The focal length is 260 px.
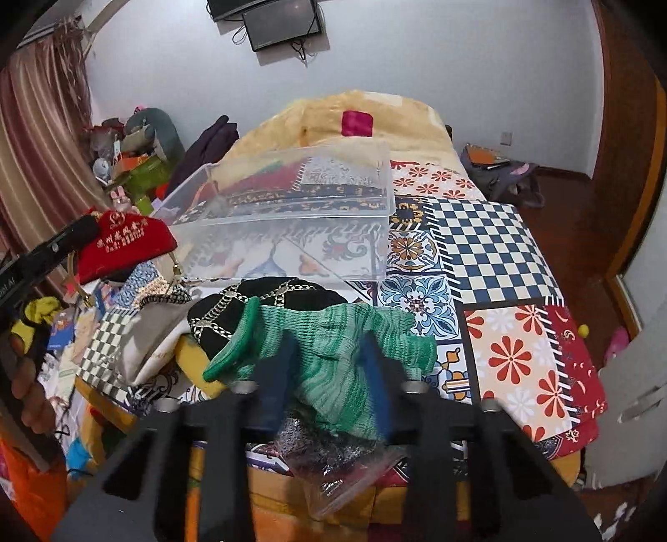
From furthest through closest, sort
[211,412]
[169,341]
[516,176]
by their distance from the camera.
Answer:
[516,176] > [169,341] > [211,412]

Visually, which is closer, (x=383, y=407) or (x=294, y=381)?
(x=383, y=407)

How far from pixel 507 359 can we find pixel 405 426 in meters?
0.143

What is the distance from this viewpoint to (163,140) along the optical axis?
1305 millimetres

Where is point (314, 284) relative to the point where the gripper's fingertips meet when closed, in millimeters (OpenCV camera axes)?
(-9, -31, 49)

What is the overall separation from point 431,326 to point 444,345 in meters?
0.018

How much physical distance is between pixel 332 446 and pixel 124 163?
1.812 meters

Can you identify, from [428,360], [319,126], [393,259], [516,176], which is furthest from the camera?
[516,176]

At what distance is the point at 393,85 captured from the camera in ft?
3.645

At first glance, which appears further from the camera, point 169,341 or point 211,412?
point 169,341

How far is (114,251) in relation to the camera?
0.419ft

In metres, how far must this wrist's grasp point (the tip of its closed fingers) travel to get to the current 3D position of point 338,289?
0.095

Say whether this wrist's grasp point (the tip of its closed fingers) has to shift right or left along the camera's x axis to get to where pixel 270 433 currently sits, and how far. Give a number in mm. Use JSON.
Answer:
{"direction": "left", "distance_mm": 17}

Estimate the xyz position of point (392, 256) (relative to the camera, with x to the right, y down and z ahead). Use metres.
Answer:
(0.064, -0.020, 0.241)

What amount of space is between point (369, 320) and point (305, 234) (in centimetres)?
8.9

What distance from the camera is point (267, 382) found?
8.1 cm

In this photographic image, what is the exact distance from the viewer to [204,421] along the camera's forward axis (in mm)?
61

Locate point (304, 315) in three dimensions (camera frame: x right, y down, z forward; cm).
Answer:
(-1.1, 1.9, 12.7)

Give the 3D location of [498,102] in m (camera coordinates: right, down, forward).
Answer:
(1.027, -1.036, 1.010)

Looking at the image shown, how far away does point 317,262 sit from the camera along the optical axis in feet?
0.694

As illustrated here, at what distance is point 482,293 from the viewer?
194 millimetres

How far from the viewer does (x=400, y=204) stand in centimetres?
29.6

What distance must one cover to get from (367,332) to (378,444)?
6.2cm

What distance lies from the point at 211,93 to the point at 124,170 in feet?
2.388

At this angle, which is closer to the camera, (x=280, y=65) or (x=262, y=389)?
(x=262, y=389)

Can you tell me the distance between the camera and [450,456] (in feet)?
0.152

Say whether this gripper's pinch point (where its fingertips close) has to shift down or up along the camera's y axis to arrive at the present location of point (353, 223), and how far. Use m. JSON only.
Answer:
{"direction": "up", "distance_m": 0.073}
